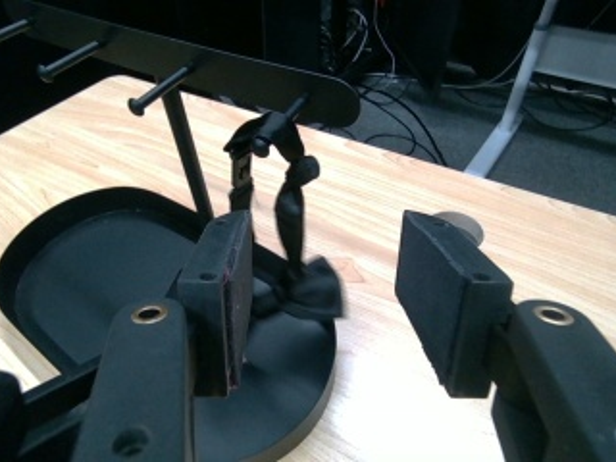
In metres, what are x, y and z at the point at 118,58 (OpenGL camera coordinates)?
(-0.109, 0.099, -0.235)

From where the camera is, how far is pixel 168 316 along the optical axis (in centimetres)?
6.9

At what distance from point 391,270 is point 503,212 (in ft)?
0.420

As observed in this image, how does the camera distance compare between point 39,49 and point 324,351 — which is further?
point 39,49

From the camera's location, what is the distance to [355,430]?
258 millimetres

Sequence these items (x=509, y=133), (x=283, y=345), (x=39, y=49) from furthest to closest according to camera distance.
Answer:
1. (x=509, y=133)
2. (x=39, y=49)
3. (x=283, y=345)

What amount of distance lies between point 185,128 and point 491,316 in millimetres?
229

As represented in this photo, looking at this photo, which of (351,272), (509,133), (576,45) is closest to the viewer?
(351,272)

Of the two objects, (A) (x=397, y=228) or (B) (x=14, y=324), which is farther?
(A) (x=397, y=228)

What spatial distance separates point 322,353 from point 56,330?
0.205m

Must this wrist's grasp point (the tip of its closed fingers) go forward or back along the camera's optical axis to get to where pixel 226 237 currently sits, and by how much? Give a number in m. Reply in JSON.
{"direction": "back", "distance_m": 0.022}

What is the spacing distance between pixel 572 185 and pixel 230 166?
1.339 metres

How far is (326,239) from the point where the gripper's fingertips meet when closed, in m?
0.259

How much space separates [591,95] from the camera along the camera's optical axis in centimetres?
173.1

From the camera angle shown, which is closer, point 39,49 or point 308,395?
point 308,395

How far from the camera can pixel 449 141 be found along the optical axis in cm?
159.1

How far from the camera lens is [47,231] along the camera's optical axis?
37.2 centimetres

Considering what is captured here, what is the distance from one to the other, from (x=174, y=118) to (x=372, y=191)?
0.720ft

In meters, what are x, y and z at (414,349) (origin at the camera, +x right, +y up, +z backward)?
(0.074, -0.082, -0.294)

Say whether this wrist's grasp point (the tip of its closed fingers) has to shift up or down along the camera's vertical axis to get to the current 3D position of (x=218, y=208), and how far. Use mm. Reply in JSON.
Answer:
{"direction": "up", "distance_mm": 28}

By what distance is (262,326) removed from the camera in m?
0.308

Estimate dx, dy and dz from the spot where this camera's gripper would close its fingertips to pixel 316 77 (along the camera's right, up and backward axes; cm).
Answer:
(-0.1, 7.2, -6.6)

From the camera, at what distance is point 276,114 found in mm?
172

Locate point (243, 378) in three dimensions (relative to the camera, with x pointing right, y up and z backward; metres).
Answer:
(-0.044, -0.100, -0.282)

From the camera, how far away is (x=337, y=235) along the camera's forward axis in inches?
14.74

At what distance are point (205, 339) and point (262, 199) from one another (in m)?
0.344

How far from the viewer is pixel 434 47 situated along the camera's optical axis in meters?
1.502
